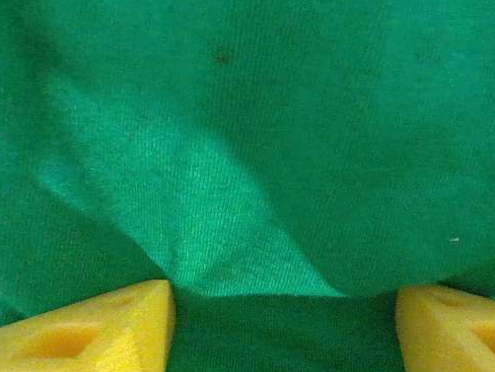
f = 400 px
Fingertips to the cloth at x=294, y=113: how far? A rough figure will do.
Approximately 0.05 m
